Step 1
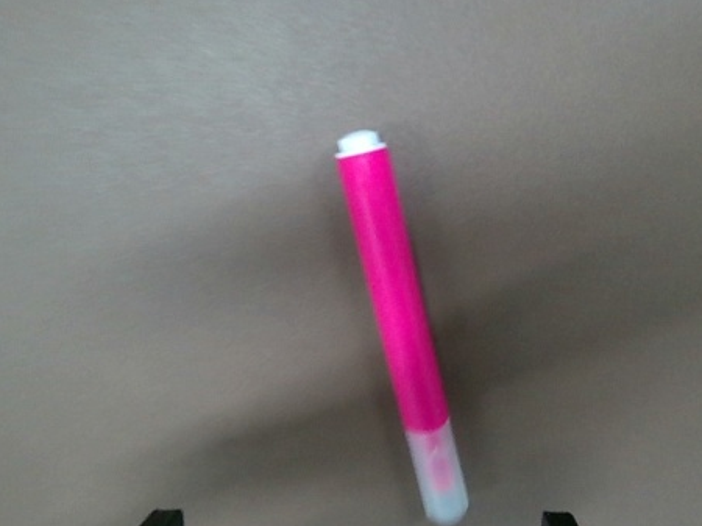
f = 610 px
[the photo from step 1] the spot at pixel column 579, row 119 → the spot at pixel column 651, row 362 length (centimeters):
8.7
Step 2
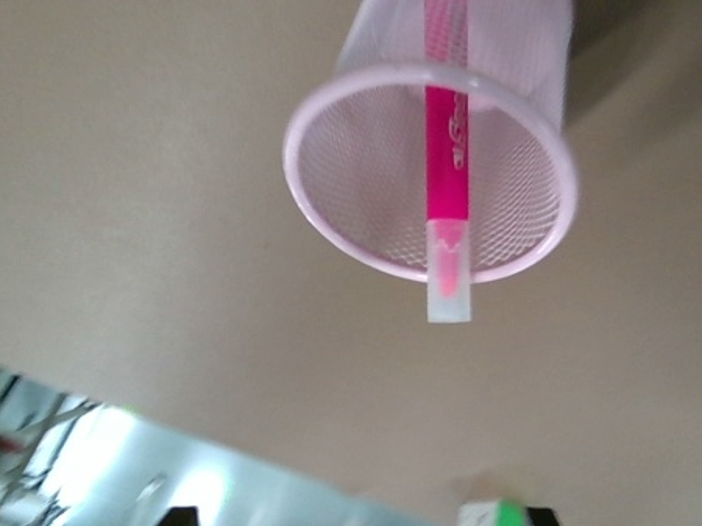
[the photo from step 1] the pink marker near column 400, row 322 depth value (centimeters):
17.6
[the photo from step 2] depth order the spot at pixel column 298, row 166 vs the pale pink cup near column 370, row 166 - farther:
pale pink cup near column 370, row 166
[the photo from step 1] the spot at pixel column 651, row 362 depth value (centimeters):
19.8
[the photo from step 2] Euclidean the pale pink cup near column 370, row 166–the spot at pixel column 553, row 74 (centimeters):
7.0
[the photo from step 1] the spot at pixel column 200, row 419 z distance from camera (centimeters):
19.5
